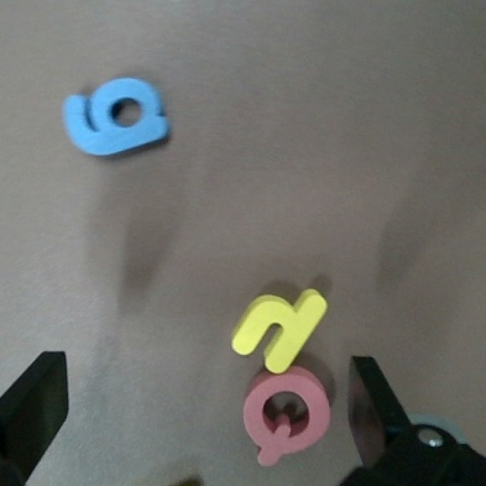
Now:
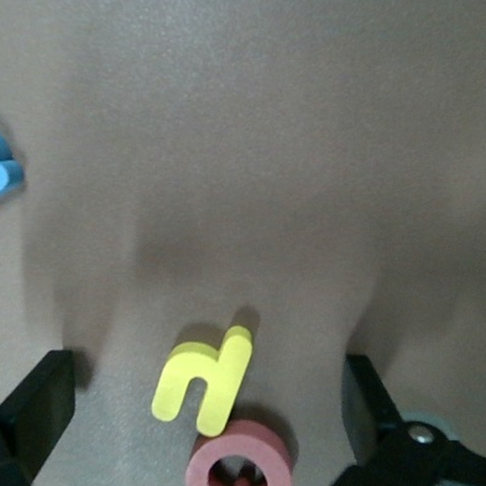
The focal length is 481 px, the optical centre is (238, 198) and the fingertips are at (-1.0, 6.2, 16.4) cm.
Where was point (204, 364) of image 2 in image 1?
[284, 313]
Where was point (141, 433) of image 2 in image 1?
[212, 364]
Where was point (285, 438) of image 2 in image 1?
[327, 386]
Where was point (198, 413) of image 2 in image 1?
[270, 352]
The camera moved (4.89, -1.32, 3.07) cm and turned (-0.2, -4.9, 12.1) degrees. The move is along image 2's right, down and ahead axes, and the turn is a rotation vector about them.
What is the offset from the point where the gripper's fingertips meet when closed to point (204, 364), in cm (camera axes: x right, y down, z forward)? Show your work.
In image 1: (284, 313)
Lens distortion: small
Without the rotation = (284, 313) rotated by (0.2, 4.9, -12.1) degrees = (349, 296)
Disparity in x = 349 - 204 = 145 px
Pixels from centre = 349 - 238 = 111 px
Depth = (focal length * move right - pixels from centre * move ahead) / disparity = (481 * 4.89 - 111 * 3.07) / 145 = (2352.09 - 340.77) / 145 = 2011.32 / 145 = 13.9 cm
Right of the camera = (x - centre x) * depth / focal length = (204 - 238) * 13.9 / 481 = -1.0 cm
Down from the camera = (y - centre y) * depth / focal length = (364 - 198) * 13.9 / 481 = 4.8 cm
From the fingertips = (right, down, depth) - fingertips = (-1.0, 4.8, 13.9) - (-1.0, 6.2, 16.4) = (0.0, -1.4, -2.5) cm
If I closed now, would that point be between the fingertips? maybe
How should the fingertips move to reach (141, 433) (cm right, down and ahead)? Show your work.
In image 1: (212, 364)
Lens distortion: small
Without the rotation = (212, 364) rotated by (0.2, 4.9, -12.1) degrees = (288, 360)
Disparity in x = 288 - 141 = 147 px
Pixels from centre = 288 - 238 = 50 px
Depth = (focal length * move right - pixels from centre * move ahead) / disparity = (481 * 4.89 - 50 * 3.07) / 147 = (2352.09 - 153.5) / 147 = 2198.59 / 147 = 15.0 cm
Right of the camera = (x - centre x) * depth / focal length = (141 - 238) * 15.0 / 481 = -3.0 cm
Down from the camera = (y - centre y) * depth / focal length = (433 - 198) * 15.0 / 481 = 7.3 cm
From the fingertips = (right, down, depth) - fingertips = (-3.0, 7.3, 15.0) - (-1.0, 6.2, 16.4) = (-2.0, 1.1, -1.4) cm
If I closed now, would that point be between the fingertips? maybe
